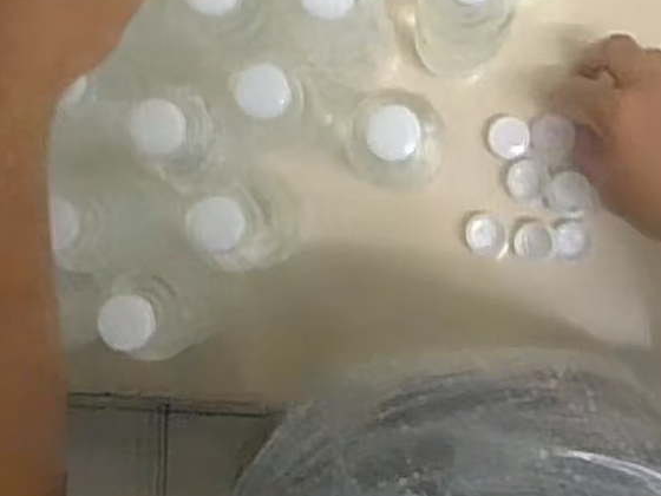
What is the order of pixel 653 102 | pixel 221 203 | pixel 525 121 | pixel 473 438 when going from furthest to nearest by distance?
pixel 525 121, pixel 653 102, pixel 221 203, pixel 473 438

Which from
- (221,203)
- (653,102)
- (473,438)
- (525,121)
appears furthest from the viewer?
(525,121)

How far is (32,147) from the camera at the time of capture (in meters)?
0.38

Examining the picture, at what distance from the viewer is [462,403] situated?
1.257 feet

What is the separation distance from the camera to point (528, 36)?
601mm

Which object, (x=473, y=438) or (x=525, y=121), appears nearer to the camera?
(x=473, y=438)

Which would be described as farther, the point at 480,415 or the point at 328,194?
the point at 328,194

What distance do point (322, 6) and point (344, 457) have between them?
0.22 metres

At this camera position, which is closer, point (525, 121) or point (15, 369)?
point (15, 369)

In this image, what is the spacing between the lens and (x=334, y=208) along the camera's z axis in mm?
631

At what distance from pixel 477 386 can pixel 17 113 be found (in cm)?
22.8

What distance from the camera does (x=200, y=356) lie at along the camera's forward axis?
0.62m

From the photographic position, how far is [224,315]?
624mm

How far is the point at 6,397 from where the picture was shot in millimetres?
368

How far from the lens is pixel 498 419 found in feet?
1.21

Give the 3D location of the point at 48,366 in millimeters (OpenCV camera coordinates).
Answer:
(-121, 51, 386)

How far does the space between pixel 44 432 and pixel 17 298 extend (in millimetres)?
59

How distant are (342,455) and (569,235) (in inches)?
11.70

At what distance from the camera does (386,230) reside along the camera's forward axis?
25.07 inches

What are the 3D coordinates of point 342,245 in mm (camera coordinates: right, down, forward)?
(9, -2, 638)

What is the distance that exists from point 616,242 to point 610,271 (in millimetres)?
25

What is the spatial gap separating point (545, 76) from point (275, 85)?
23.5 cm

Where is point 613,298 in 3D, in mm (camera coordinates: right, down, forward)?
(237, 42, 740)
